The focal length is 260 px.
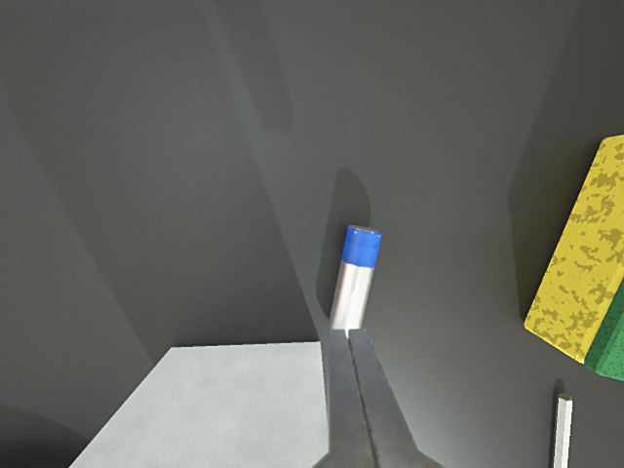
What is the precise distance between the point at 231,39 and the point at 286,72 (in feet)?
0.081

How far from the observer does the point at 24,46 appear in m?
0.104

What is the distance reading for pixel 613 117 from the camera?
112mm

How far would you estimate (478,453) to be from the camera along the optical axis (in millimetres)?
140

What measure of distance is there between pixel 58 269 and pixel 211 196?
0.255 ft

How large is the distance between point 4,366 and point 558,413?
275 mm

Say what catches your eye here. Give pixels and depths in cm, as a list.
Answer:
- battery (354, 277): 10.8 cm
- box (220, 411): 8.8 cm
- hex key (562, 431): 13.4 cm

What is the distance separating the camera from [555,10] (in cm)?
10.5

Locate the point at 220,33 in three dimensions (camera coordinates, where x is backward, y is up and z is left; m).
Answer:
(-0.104, 0.079, 0.036)

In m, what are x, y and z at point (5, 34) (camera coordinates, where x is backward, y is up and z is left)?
(-0.103, 0.078, 0.120)

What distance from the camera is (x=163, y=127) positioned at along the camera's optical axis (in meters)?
0.110

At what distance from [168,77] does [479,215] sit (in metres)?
0.145

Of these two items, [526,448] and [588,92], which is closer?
[588,92]

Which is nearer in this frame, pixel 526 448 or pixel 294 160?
pixel 294 160

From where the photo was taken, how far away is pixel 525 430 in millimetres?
138

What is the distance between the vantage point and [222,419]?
8.5 centimetres

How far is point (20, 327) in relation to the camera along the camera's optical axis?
4.86 inches
